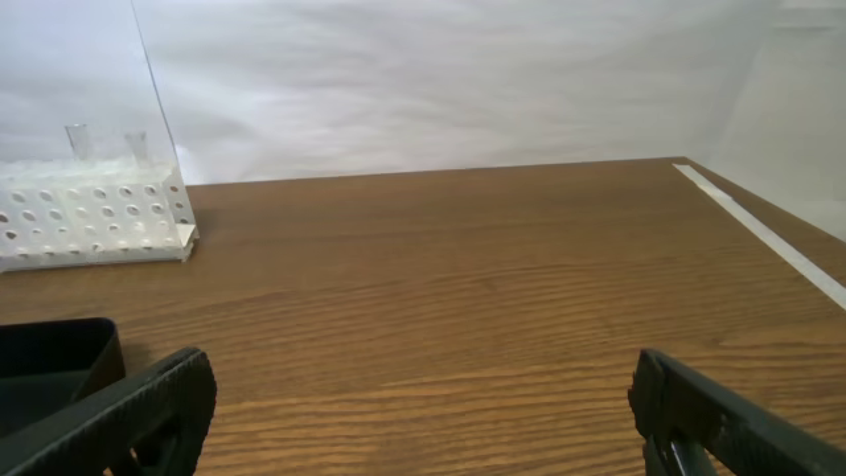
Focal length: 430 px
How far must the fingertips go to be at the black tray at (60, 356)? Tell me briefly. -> It's 33.4 centimeters.
